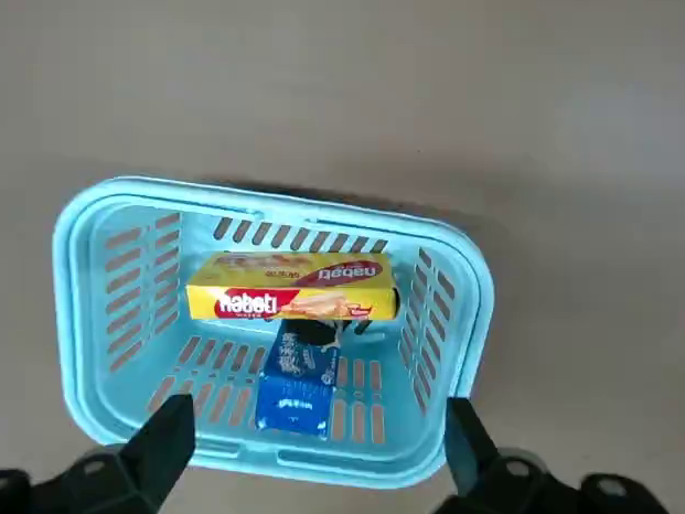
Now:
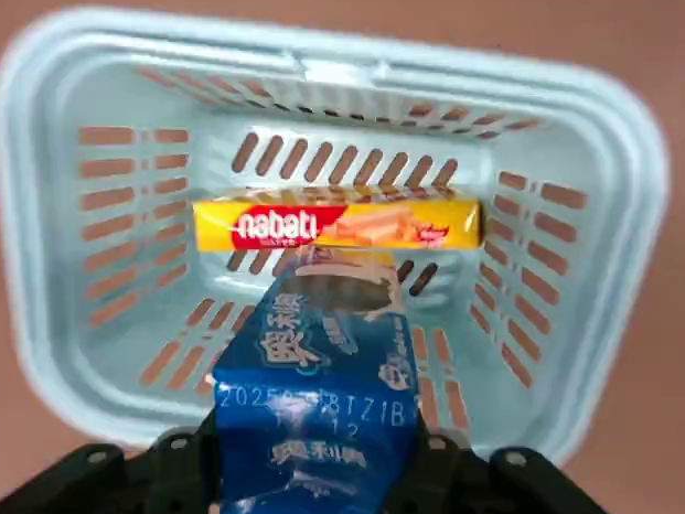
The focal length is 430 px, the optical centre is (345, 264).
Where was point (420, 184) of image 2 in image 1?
[361, 252]
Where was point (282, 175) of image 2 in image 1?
[254, 242]
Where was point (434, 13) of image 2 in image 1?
[369, 127]
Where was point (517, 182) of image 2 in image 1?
[427, 260]
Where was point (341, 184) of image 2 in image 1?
[299, 251]
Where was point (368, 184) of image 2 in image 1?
[320, 252]
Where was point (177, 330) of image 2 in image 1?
[172, 366]
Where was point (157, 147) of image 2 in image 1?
[156, 232]
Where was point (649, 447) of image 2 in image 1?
[542, 448]
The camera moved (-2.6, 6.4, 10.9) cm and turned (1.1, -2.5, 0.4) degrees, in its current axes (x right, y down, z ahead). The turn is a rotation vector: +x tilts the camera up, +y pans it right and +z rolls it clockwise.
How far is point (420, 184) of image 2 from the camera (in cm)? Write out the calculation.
Same point in image 1: (361, 252)
Lens distortion: small
With the camera's turn undone = (361, 252) rotated by (-1.1, 2.5, -0.4) degrees = (380, 260)
Shift in y = 260 - 184 = 76 px
Pixels from centre = 260 - 264 = -4 px
Depth = (focal length * move down - pixels from centre * move ahead) / shift = (430 * 6.4 - (-4) * 10.9) / 76 = (2752 - (-43.6)) / 76 = 2795.6 / 76 = 36.8 cm
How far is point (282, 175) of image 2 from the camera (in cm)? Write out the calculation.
Same point in image 1: (254, 242)
Lens distortion: small
With the camera's turn undone = (254, 242) rotated by (-1.1, 2.5, -0.4) degrees = (273, 251)
Shift in y = 251 - 175 = 76 px
Pixels from centre = 251 - 264 = -13 px
Depth = (focal length * move down - pixels from centre * move ahead) / shift = (430 * 6.4 - (-13) * 10.9) / 76 = (2752 - (-141.7)) / 76 = 2893.7 / 76 = 38.1 cm
